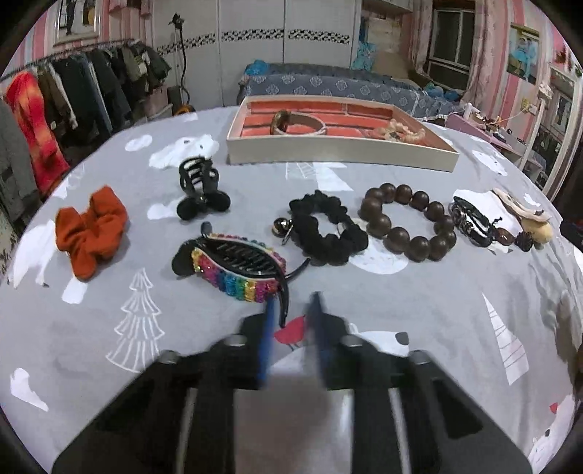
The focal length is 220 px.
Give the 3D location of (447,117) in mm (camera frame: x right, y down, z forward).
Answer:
(1326, -1037, 1362)

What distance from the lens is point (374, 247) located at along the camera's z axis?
0.165 meters

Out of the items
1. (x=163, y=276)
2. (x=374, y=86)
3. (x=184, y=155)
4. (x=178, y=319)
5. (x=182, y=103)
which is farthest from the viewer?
(x=182, y=103)

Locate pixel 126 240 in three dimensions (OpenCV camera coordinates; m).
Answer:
(-0.150, 0.001, 0.163)

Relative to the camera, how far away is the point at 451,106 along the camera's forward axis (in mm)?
1301

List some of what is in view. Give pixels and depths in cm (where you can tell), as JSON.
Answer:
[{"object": "orange scrunchie", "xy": [90, 231]}, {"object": "cream scrunchie", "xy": [401, 131], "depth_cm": 30.1}, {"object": "watch", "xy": [294, 122]}, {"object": "tray", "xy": [339, 151], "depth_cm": 24.7}, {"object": "black cord bracelet", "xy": [471, 220]}, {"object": "rainbow hair clip", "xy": [233, 264], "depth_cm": 13.0}]

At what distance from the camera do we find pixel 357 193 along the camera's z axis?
215mm

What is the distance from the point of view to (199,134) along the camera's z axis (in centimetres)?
31.5

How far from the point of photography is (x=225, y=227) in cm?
17.8

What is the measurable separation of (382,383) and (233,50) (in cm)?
357.3

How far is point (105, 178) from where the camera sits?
237 millimetres

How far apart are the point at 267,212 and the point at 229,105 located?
344.9 cm

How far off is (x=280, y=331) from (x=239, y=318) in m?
0.025

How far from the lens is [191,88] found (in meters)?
2.509

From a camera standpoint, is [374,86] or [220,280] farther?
[374,86]

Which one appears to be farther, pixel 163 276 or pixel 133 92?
pixel 133 92

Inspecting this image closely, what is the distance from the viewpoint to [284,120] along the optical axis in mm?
278

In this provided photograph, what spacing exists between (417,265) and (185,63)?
3.324 meters
